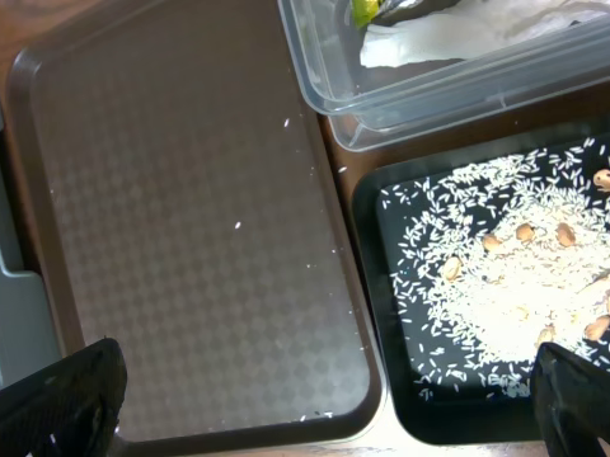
lens-to-surface at 247,112 distance ... 34.2 centimetres.
camera depth of the surface at 343,311 ... 31.9 centimetres.
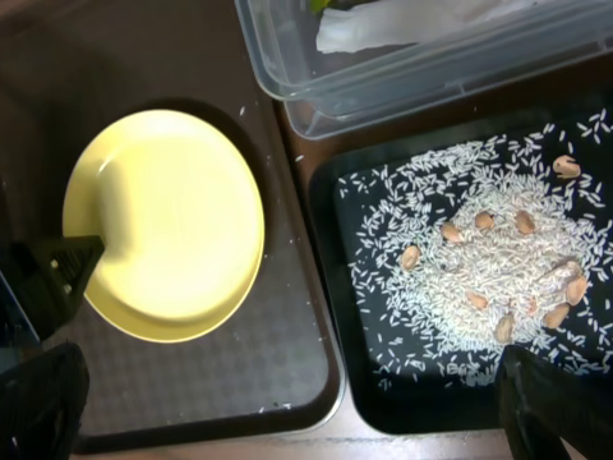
lens-to-surface at 508,260 distance ... 28.2 centimetres.
camera depth of the surface at 226,90 ... 32.4 centimetres.
